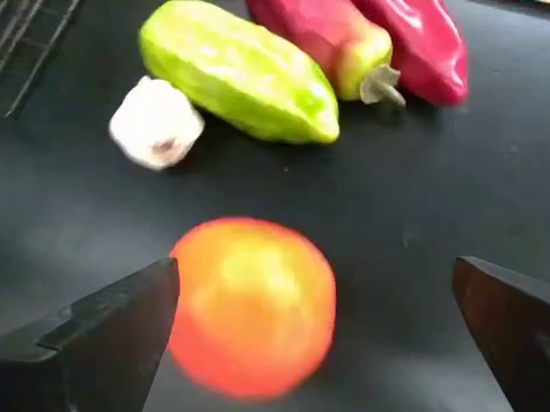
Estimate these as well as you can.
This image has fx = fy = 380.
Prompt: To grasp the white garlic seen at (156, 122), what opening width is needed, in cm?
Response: 4.2 centimeters

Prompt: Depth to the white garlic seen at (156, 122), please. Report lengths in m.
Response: 0.187 meters

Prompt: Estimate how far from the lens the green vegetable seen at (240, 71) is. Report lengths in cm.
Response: 17.7 centimeters

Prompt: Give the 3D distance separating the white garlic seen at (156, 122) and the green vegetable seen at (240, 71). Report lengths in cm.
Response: 4.9 centimeters

